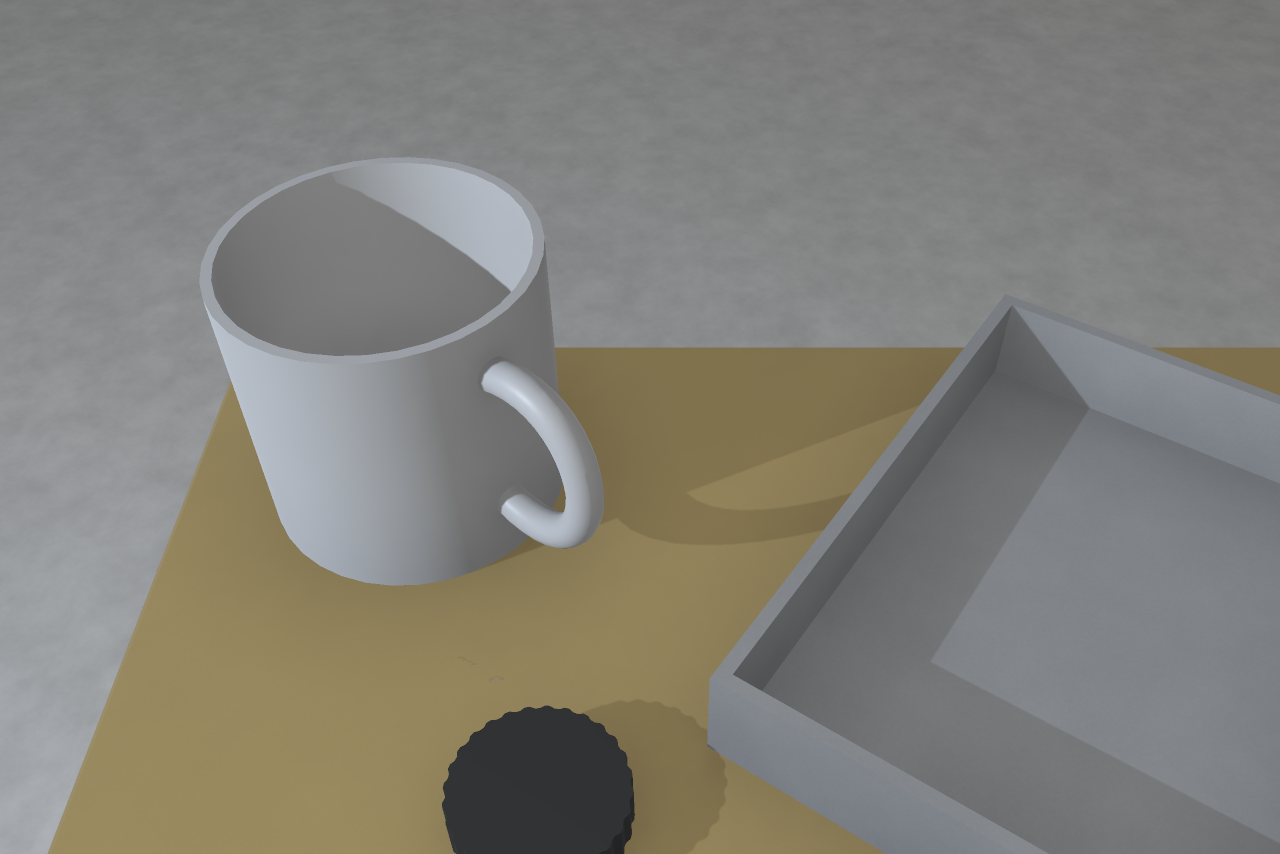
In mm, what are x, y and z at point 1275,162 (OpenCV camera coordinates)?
(1087, -452, 2057)

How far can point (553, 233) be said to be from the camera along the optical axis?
1.95 m

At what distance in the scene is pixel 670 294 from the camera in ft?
6.02

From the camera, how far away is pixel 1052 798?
0.29 meters

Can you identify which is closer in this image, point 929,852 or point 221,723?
point 929,852

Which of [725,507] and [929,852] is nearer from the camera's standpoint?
[929,852]

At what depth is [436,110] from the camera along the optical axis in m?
2.23

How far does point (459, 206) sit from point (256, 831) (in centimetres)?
18.0

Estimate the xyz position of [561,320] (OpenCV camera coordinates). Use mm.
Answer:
(-117, -159, 1795)

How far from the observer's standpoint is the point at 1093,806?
0.958 feet

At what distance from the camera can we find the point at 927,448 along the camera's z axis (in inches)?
14.37

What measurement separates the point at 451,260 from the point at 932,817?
21.3 cm

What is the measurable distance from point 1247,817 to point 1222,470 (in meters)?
0.12

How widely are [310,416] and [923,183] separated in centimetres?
186.5

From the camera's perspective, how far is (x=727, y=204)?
2000 mm

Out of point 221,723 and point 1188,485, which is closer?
point 221,723

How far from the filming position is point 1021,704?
31.2 centimetres
